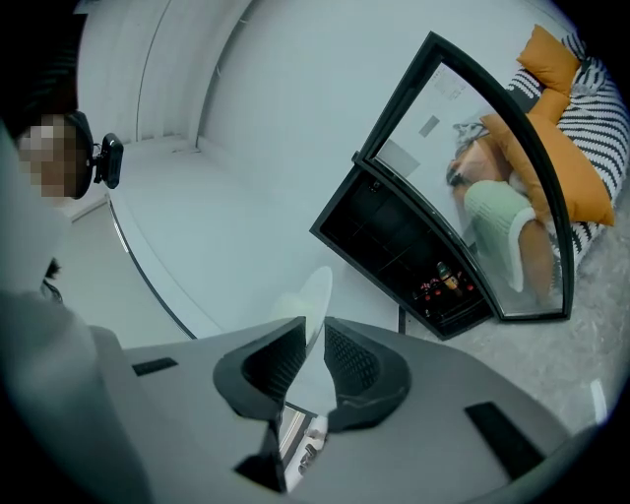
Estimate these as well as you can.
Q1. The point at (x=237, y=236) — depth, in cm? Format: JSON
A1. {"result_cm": 82.0}

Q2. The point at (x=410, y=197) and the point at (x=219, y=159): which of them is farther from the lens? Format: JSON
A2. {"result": "point at (x=219, y=159)"}

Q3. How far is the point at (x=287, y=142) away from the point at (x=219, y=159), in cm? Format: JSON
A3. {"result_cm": 82.1}

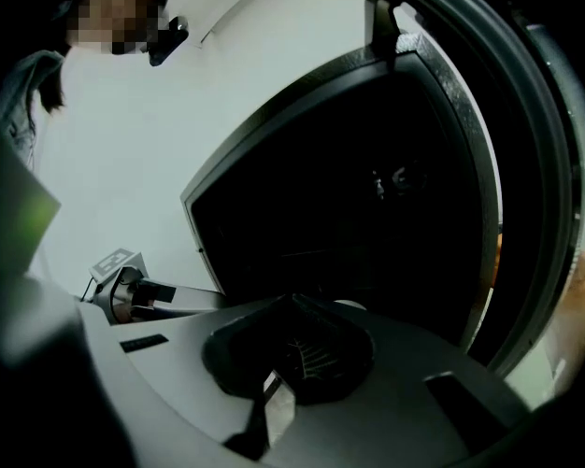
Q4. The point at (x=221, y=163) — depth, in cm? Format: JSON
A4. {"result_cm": 14.1}

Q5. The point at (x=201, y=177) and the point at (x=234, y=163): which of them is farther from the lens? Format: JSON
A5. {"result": "point at (x=201, y=177)"}

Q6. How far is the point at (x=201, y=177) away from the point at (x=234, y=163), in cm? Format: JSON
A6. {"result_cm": 7.4}

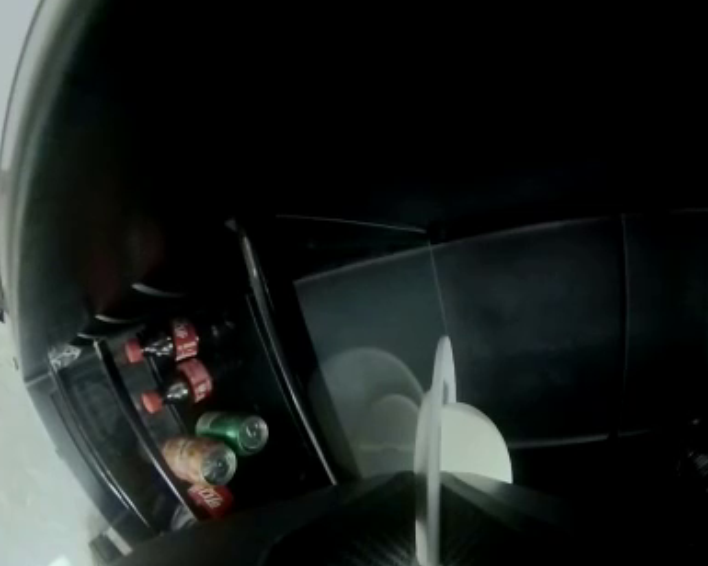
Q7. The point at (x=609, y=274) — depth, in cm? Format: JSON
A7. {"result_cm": 20.7}

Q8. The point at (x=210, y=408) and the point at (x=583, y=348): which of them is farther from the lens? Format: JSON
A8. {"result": "point at (x=210, y=408)"}

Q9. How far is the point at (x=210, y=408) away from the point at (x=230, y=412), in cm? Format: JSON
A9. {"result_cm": 3.2}

